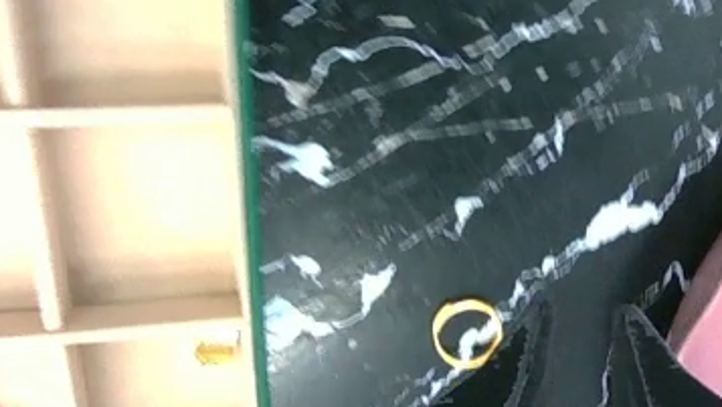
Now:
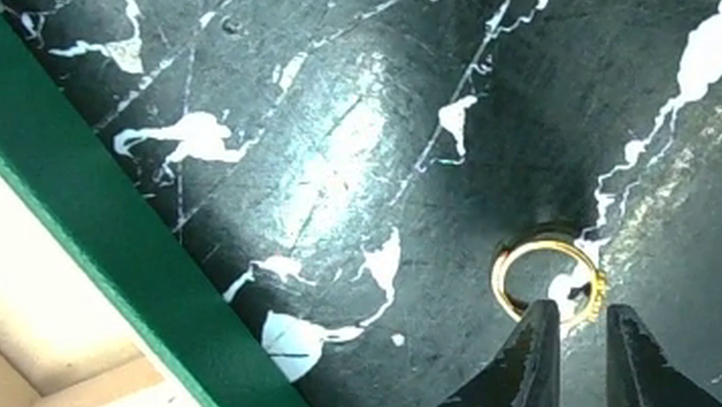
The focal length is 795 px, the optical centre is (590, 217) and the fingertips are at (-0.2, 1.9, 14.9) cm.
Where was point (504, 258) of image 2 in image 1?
[448, 308]
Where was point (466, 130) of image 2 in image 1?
[468, 220]
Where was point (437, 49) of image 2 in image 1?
[476, 165]
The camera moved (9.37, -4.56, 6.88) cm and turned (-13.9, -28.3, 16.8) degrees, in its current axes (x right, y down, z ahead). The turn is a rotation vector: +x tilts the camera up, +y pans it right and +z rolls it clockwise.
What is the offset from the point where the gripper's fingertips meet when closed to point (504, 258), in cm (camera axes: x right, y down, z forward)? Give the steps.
Match in image 1: (448, 308)
Lens distortion: small
With the camera's turn undone = (448, 308) rotated by (13.9, 28.3, -16.8) degrees = (852, 91)
Shift in x = 852 - 504 = 348 px
Pixels from centre = 852 - 590 = 262 px
Depth = (focal length * move right - pixels from centre * move ahead) / shift = (795 * 9.37 - 262 * 6.88) / 348 = (7449.15 - 1802.56) / 348 = 5646.59 / 348 = 16.2 cm
Right of the camera = (x - centre x) * depth / focal length = (504 - 590) * 16.2 / 795 = -1.8 cm
Down from the camera = (y - centre y) * depth / focal length = (258 - 217) * 16.2 / 795 = 0.8 cm
Offset = (right, down, depth) - fingertips = (-1.8, 0.8, 16.2) - (-0.2, 1.9, 14.9) = (-1.6, -1.1, 1.3) cm
Is that point where the fingertips would close? no
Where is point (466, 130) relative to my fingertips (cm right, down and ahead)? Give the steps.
Match in image 1: (468, 220)
Lens distortion: small
With the camera's turn undone = (468, 220) rotated by (13.9, 28.3, -16.8) degrees = (847, -6)
Shift in x = 847 - 466 = 381 px
Pixels from centre = 847 - 590 = 257 px
Depth = (focal length * move right - pixels from centre * move ahead) / shift = (795 * 9.37 - 257 * 6.88) / 381 = (7449.15 - 1768.16) / 381 = 5680.99 / 381 = 14.9 cm
Right of the camera = (x - centre x) * depth / focal length = (466 - 590) * 14.9 / 795 = -2.3 cm
Down from the camera = (y - centre y) * depth / focal length = (130 - 217) * 14.9 / 795 = -1.6 cm
Offset = (right, down, depth) - fingertips = (-2.3, -1.6, 14.9) - (-0.2, 1.9, 14.9) = (-2.1, -3.5, 0.0) cm
Is that point where the fingertips would close? no
